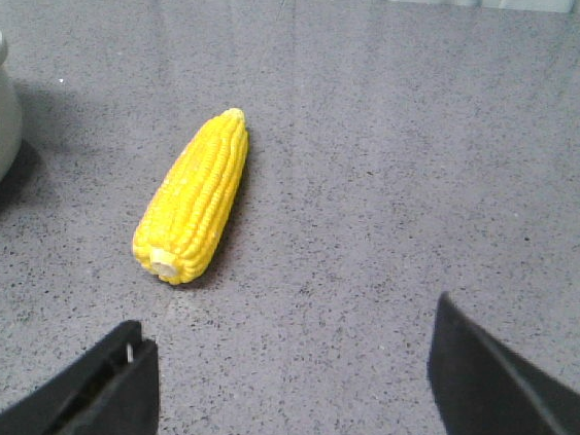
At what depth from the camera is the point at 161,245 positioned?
0.306 m

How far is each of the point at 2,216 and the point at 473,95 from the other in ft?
1.435

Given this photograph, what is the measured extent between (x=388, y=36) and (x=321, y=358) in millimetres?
436

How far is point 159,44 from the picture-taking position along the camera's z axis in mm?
574

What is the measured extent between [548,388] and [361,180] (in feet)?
1.115

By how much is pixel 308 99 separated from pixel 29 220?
27.5cm

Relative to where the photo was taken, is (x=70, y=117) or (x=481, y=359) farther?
(x=70, y=117)

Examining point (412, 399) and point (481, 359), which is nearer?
point (481, 359)

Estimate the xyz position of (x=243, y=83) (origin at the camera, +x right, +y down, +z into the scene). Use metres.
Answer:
(-0.048, -0.138, 0.521)

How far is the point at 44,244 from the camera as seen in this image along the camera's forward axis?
0.356 meters

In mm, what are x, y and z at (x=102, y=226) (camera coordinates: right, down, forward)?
(-137, 7, 370)

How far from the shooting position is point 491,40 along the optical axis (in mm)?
602

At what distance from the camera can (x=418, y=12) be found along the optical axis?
65.4 cm

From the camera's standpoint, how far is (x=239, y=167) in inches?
14.97

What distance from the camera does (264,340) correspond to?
0.307m

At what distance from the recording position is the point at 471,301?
33.3cm

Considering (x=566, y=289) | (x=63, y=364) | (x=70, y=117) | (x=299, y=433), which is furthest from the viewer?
(x=70, y=117)

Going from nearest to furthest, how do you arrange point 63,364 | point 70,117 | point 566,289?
point 63,364
point 566,289
point 70,117

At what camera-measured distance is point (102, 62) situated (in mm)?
542

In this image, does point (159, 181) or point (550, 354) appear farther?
point (159, 181)

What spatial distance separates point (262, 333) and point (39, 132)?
0.947 feet

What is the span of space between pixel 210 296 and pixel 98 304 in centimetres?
7.1

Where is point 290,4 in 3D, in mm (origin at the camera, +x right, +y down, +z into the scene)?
(0, -278, 663)
